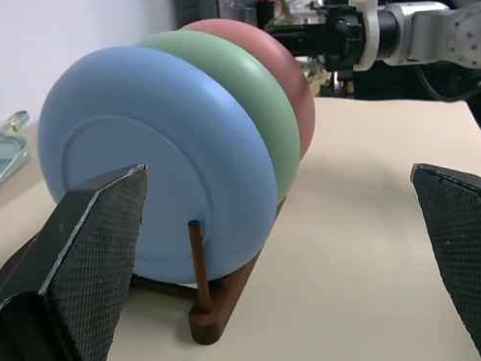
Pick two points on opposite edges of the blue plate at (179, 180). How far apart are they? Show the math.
True span ≈ 17.5 cm
Opposite edges: (64, 74), (256, 252)
Apparent span = √((256 − 64)² + (252 − 74)²) = 262 px
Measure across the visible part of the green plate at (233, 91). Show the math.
True span ≈ 14.3 cm
Opposite edges: (179, 31), (298, 163)
Apparent span = √((298 − 179)² + (163 − 31)²) = 178 px
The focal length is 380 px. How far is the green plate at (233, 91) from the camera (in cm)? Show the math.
Depth = focal length × true span / apparent span = 380 × 14.3 / 178 = 30.5 cm
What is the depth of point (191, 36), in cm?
29.4
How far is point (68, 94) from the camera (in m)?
0.241
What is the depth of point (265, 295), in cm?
29.4
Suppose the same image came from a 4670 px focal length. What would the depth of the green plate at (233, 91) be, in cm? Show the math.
Depth = focal length × true span / apparent span = 4670 × 14.3 / 178 = 375.2 cm
